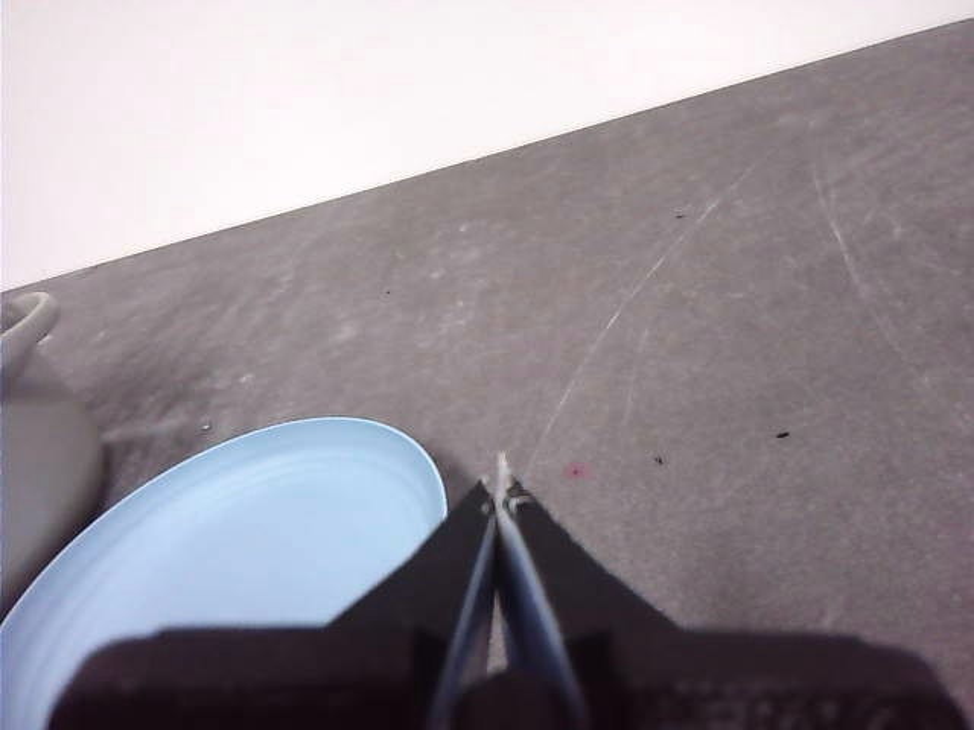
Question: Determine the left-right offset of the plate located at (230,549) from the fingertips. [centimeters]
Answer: 12.6 cm to the left.

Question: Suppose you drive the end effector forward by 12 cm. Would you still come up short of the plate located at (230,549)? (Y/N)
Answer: Y.

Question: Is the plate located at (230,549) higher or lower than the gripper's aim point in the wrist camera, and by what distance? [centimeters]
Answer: 12.7 cm down.

